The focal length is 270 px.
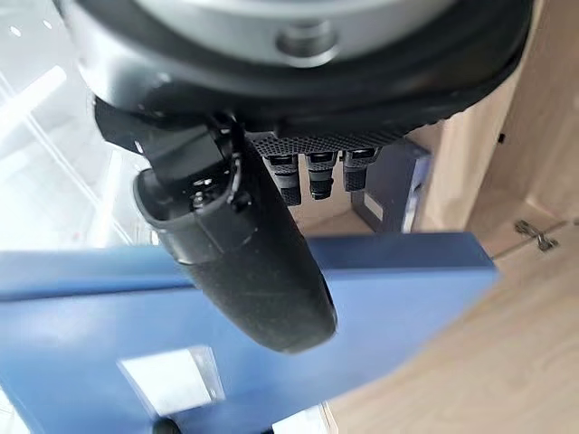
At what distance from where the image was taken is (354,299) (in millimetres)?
146

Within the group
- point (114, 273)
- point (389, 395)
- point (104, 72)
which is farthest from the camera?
point (389, 395)

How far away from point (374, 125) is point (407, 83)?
0.038 feet

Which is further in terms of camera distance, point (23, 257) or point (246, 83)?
point (23, 257)

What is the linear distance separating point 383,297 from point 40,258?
0.567 feet

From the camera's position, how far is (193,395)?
206 mm

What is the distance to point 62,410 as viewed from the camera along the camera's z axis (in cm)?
17.2

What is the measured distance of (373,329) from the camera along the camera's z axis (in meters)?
0.19

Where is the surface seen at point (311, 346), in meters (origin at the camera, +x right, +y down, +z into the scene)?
(0.007, 0.037, 0.083)

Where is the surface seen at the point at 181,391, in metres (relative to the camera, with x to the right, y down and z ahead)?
(-0.077, 0.119, 0.199)

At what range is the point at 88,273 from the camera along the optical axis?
12.6 cm

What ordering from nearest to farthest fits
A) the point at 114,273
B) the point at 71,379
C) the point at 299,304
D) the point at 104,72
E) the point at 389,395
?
1. the point at 104,72
2. the point at 299,304
3. the point at 114,273
4. the point at 71,379
5. the point at 389,395

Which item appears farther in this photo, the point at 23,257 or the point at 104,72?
the point at 23,257

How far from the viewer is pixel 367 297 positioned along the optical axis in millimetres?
148

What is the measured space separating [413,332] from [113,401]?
8.40 inches

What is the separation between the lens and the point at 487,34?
1.98 inches

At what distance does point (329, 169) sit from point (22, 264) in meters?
0.15

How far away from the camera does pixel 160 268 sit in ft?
0.42

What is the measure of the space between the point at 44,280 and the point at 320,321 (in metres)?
0.13

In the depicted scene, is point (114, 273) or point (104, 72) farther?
point (114, 273)

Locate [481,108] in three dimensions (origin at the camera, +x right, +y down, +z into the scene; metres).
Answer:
(0.291, -0.176, 0.414)

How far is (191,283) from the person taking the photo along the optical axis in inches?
5.10

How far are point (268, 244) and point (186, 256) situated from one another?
0.059ft
